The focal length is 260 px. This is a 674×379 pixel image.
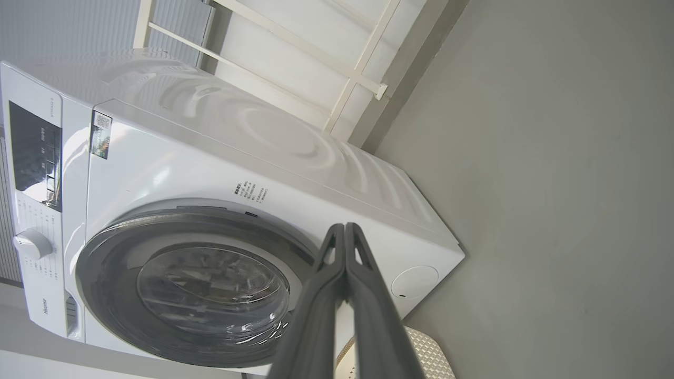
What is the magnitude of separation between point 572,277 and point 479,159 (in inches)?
12.31

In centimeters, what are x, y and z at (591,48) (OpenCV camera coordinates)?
(46.1, -25.0, 43.7)

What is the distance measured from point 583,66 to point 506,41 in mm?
258

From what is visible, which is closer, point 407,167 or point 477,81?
point 477,81

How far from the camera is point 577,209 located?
0.384m

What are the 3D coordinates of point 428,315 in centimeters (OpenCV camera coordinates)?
(21.2, 28.9, 58.0)

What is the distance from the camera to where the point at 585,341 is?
0.322 meters

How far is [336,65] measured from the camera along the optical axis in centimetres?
103.4

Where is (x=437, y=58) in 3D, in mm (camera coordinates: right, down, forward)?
(378, -478, 944)

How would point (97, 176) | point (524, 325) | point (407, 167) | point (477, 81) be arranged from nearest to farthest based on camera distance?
point (97, 176), point (524, 325), point (477, 81), point (407, 167)

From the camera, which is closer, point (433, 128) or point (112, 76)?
point (112, 76)

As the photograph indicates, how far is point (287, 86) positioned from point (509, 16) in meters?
0.765

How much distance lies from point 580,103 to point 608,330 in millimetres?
358

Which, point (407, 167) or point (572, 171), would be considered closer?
point (572, 171)

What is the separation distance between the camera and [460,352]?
0.477 meters

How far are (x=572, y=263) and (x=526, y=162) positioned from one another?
0.203 metres

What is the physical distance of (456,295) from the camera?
0.539 metres

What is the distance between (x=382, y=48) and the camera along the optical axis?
1.083m

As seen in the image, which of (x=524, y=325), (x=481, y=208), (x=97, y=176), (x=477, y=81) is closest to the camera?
(x=97, y=176)

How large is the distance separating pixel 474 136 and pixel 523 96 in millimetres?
131

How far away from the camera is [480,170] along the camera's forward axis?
23.27 inches

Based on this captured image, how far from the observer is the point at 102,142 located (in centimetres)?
30.7

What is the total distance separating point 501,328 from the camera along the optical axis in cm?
43.2
